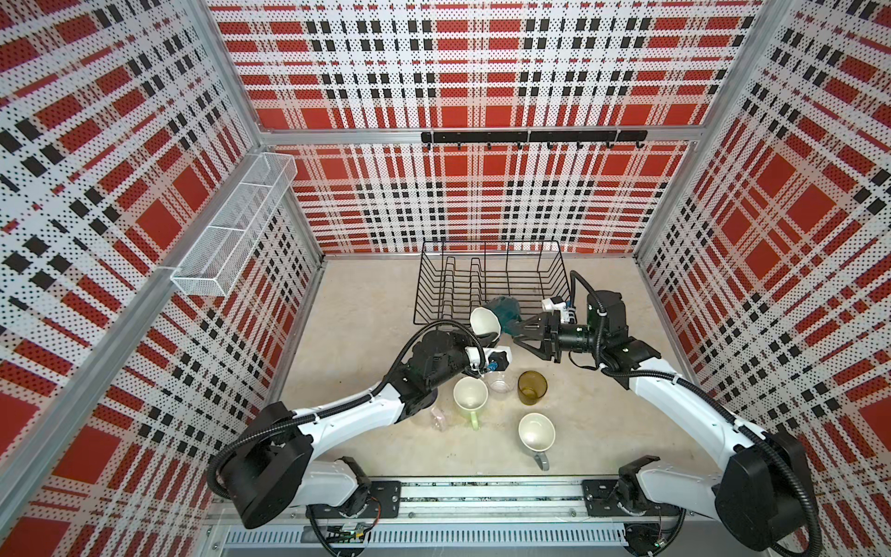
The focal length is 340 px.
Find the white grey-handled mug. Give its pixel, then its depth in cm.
(537, 432), 85.1 cm
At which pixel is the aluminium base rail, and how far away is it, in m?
(438, 514), 0.746 m
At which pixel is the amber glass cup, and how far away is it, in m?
(532, 386), 0.901 m
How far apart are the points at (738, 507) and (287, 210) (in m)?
1.22
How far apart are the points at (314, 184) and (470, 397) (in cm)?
78.7
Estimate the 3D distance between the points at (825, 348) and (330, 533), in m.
1.06
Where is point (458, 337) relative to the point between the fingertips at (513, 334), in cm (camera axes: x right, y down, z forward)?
-11.9, 0.3, -2.9
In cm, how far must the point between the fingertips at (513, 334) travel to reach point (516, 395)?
22.8
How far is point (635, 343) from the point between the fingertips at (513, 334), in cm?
24.2
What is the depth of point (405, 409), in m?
0.59
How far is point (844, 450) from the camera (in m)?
0.60
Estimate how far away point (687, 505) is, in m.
0.54
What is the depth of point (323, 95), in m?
0.85
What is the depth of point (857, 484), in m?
0.58
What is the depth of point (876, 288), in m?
0.55
